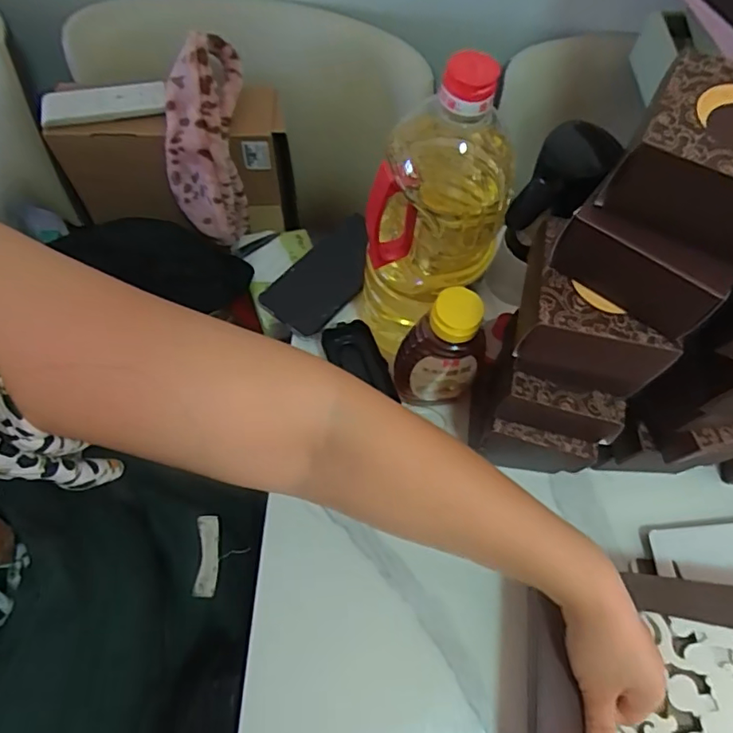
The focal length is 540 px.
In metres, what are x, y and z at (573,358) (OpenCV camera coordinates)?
(0.136, -0.005, 0.354)

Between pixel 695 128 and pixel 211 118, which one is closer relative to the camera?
pixel 695 128

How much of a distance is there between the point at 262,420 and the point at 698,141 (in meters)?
0.26

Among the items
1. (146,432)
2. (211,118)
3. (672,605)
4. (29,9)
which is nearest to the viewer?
(146,432)

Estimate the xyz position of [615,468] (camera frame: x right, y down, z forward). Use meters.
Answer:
(0.239, 0.098, 0.516)

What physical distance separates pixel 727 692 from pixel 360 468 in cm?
36.9

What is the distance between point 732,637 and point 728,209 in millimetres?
367

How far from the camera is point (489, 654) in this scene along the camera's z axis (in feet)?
1.47

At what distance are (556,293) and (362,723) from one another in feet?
1.19

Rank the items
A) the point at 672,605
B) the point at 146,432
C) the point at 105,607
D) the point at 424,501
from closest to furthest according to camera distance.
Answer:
the point at 146,432 → the point at 424,501 → the point at 105,607 → the point at 672,605

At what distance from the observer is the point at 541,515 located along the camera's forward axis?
0.34 metres

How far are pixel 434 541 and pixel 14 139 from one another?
0.74m

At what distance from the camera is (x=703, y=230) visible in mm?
294

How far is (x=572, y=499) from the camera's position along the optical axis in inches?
20.29

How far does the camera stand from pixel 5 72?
653 mm

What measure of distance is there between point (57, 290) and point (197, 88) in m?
0.43

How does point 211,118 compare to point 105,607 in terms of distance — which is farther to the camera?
point 211,118

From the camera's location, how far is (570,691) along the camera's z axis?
0.40m

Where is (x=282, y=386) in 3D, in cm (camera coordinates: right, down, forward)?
(-4.5, 1.0, 28.7)

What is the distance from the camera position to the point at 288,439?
0.965ft

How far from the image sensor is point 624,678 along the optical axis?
0.36 metres

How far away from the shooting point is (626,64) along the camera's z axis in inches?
26.21

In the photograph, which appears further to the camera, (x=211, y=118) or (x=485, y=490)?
(x=211, y=118)
